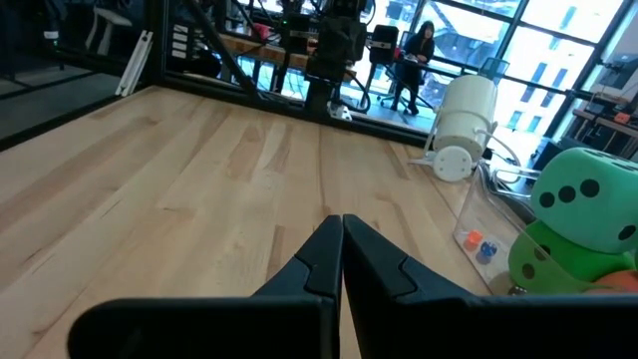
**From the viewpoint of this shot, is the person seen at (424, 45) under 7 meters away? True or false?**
true

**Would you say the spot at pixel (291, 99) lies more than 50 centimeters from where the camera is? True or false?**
true

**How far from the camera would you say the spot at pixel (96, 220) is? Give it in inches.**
approx. 12.0 inches

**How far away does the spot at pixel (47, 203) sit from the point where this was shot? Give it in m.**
approx. 0.310 meters

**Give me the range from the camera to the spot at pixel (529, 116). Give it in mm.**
approx. 4099 millimeters

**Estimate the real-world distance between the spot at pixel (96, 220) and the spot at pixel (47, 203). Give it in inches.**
approx. 2.1 inches

